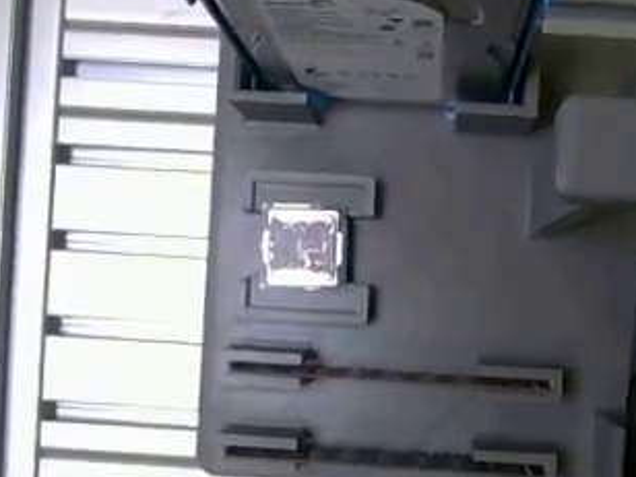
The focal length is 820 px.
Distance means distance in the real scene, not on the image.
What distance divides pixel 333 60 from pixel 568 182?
122mm

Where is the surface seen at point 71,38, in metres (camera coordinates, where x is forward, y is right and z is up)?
(0.399, -0.112, 0.091)

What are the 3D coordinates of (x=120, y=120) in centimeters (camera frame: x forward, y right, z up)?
(39.2, -8.9, 5.3)

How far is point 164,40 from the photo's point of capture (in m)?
0.392

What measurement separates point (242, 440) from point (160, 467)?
0.057 m

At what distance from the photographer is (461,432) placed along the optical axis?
0.353 metres

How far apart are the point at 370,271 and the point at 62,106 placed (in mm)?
162

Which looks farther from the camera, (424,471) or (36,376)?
(36,376)

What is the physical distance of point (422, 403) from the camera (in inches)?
14.03

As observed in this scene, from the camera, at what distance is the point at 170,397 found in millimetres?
379

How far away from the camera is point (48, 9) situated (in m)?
0.401

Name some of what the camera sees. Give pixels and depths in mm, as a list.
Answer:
- grey holder (420, 246): 362 mm
- small chip (308, 244): 357 mm

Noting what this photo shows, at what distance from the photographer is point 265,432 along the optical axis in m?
0.350

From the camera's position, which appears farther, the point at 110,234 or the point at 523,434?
the point at 110,234

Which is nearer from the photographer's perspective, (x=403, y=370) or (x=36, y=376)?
(x=403, y=370)

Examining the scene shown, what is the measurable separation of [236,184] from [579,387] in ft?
0.580

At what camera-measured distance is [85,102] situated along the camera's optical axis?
395 mm

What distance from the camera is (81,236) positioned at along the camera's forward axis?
392mm
